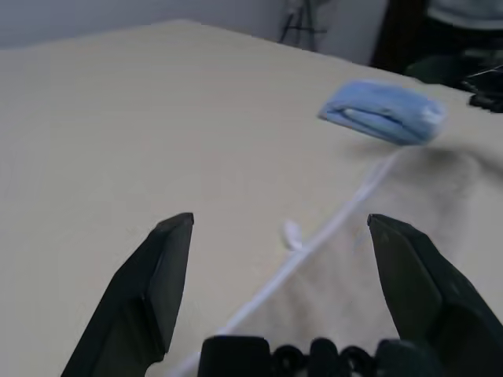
Relative to the camera, the folded light blue towel sits at a depth of 50.1 cm.
